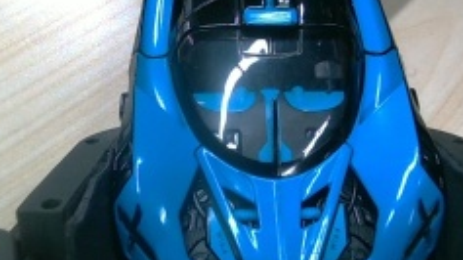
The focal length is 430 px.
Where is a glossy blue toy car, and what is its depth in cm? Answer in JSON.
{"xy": [280, 204], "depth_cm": 7.2}
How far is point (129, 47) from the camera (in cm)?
13.2
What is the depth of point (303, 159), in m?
0.076
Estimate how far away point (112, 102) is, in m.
0.122
